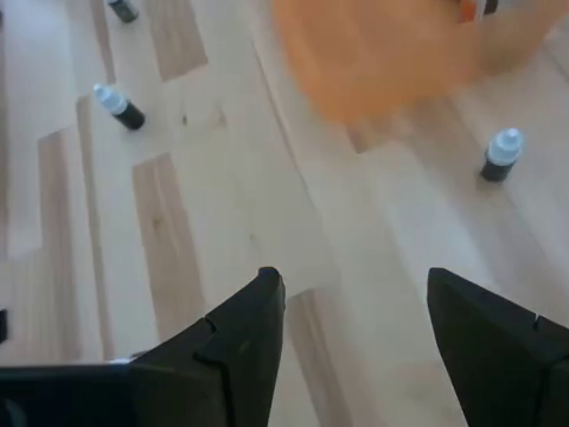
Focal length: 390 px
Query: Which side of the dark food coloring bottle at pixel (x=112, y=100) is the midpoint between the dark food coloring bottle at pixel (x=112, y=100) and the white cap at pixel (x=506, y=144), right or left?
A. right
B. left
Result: A.
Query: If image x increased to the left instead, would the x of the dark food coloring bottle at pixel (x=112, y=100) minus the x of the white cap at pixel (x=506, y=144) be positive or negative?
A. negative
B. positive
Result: B.
